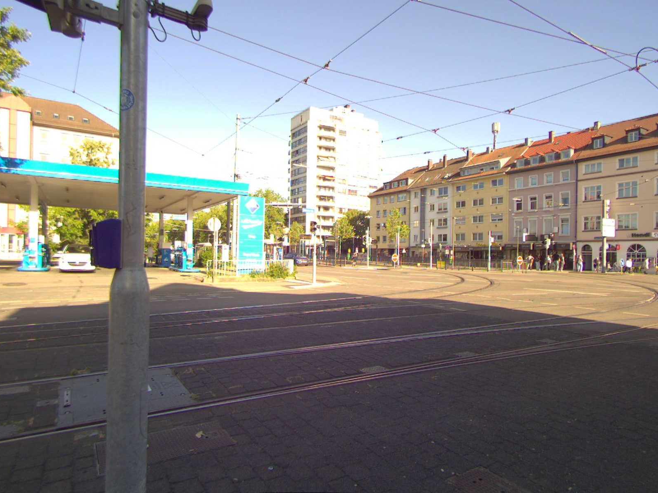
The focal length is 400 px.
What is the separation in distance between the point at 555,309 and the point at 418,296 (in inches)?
140

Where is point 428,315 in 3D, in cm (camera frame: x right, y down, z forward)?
(206, 139, 858)

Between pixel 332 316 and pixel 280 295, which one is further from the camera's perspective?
pixel 280 295

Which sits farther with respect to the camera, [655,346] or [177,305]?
[177,305]

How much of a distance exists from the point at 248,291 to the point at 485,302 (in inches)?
303

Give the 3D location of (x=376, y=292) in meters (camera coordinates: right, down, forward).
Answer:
(1.55, 1.47, 13.56)

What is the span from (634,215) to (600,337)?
55291mm

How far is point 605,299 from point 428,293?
205 inches

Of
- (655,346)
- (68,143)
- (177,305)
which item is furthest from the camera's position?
(68,143)

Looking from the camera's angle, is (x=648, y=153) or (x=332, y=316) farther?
(x=648, y=153)

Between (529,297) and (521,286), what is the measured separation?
389 cm

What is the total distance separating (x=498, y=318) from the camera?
28.6 feet

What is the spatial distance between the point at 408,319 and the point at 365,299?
136 inches

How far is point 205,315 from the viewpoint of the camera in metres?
8.10

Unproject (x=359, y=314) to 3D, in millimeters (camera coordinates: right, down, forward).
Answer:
(641, 1412, 8829)

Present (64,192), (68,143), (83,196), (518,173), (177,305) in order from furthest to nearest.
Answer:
(518,173), (68,143), (83,196), (64,192), (177,305)

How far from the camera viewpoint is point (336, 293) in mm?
13404

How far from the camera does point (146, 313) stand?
8152 millimetres

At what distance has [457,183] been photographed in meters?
72.8

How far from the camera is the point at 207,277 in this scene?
1751 cm

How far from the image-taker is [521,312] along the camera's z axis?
9.37m

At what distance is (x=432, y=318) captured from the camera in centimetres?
830

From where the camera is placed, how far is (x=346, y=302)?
10.6m
